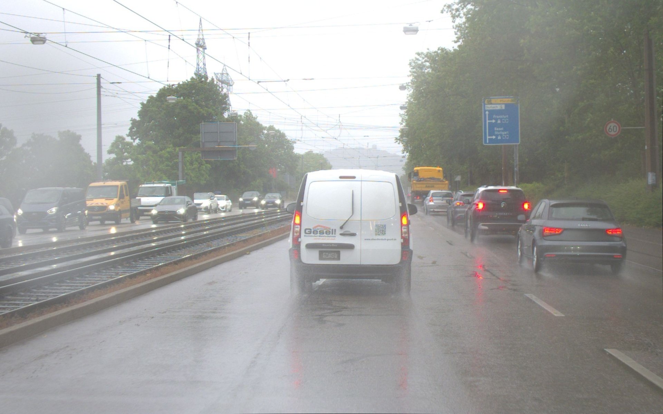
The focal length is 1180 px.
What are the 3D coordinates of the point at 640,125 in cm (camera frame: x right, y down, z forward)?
(1338, -333, 5099)

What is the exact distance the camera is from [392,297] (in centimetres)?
1588

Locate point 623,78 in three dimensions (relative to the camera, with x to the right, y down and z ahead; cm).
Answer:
(1230, -515, 4943)

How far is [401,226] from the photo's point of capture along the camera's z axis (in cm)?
1592

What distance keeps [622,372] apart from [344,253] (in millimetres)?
6355

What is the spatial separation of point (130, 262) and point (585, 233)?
1105cm

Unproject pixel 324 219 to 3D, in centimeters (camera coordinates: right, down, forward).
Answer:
(-7, 22, 1592)

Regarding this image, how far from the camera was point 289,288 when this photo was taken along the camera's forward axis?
52.5 feet

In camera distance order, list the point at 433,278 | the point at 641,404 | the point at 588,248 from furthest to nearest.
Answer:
the point at 588,248
the point at 433,278
the point at 641,404

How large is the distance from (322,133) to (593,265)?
275 inches

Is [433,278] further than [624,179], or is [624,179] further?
[624,179]

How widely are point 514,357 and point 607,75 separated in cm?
3996

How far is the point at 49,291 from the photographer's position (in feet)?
69.0

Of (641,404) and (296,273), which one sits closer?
(641,404)

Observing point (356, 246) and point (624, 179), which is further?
point (624, 179)

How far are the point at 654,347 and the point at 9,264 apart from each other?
19.4 metres

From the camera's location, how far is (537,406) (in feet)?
27.9

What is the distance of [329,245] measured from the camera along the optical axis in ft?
52.3

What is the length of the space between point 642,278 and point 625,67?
98.6 ft

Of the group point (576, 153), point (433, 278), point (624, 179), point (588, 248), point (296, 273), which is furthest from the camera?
point (576, 153)

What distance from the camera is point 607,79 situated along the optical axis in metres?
49.1

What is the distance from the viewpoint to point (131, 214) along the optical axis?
63399 millimetres

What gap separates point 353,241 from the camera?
52.2 ft
